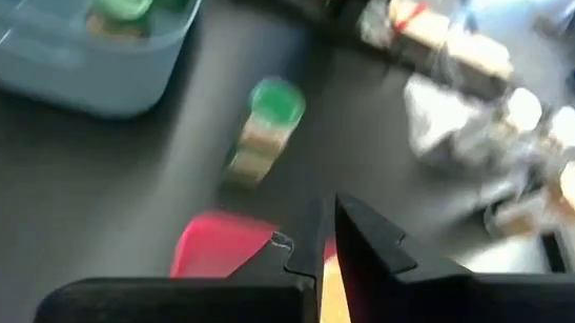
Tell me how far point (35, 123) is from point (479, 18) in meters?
0.78

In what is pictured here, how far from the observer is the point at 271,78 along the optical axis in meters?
0.41

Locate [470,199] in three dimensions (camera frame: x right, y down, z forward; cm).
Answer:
(24.1, 5.0, 43.9)

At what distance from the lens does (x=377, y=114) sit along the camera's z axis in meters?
0.45

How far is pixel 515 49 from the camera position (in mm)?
686

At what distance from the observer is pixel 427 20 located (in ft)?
1.83

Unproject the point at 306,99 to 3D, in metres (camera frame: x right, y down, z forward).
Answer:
(0.023, -0.076, 0.414)

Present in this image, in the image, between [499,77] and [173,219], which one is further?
[499,77]

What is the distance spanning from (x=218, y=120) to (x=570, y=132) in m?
0.47

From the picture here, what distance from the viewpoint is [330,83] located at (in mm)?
440

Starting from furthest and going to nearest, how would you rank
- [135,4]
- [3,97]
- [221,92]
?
[221,92]
[3,97]
[135,4]

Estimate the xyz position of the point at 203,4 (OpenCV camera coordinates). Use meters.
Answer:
(-0.104, -0.194, 0.421)

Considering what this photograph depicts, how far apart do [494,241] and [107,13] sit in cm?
48.5

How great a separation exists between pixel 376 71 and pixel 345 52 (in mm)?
53

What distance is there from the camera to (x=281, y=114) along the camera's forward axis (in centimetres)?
27.8

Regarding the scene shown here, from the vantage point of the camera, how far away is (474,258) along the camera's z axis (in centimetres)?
40.1

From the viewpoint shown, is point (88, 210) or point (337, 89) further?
point (337, 89)

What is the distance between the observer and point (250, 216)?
0.33 meters

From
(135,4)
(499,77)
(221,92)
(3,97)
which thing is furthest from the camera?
(499,77)

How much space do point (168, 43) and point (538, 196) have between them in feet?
1.43

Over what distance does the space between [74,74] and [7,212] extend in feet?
0.39

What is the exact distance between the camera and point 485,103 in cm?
53.7

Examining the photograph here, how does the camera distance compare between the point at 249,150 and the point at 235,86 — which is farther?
the point at 235,86
